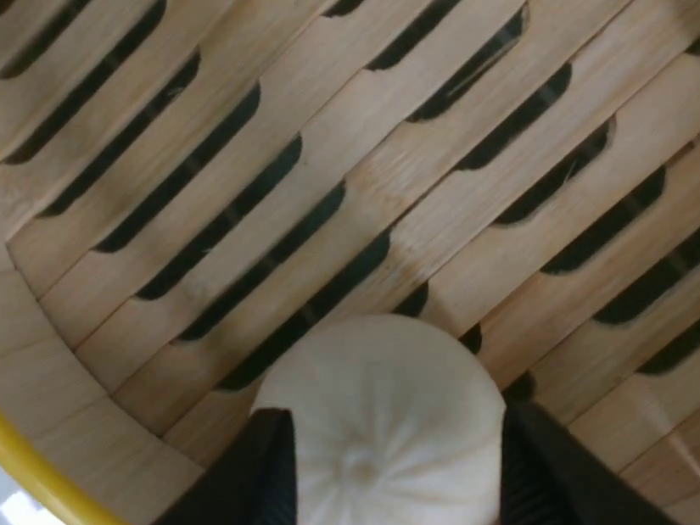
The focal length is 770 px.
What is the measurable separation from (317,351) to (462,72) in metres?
0.07

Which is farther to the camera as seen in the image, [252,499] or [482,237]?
[482,237]

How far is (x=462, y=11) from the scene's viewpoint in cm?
15.9

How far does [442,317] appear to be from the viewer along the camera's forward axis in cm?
16.6

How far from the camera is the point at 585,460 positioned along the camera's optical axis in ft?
0.31

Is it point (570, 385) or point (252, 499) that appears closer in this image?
point (252, 499)

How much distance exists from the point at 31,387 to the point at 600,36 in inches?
5.34

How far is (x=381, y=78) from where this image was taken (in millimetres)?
163

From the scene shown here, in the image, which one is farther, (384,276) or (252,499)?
(384,276)

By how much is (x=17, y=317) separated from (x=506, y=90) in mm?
115

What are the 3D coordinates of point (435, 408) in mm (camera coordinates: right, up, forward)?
(16, -27, 140)

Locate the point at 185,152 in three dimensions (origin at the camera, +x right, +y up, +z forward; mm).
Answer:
(-36, 24, 171)

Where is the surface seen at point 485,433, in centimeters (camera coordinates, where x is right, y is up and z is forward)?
(2.5, -3.1, 13.9)

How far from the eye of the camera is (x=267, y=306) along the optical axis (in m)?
0.17

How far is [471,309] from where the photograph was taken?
16.4 cm

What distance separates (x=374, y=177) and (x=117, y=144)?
0.06 m

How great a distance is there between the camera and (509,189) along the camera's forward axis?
16.1cm

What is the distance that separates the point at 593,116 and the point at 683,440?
6.9cm

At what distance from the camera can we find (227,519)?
3.30 inches

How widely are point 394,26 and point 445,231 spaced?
44 millimetres

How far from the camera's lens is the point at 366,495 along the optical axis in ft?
0.45
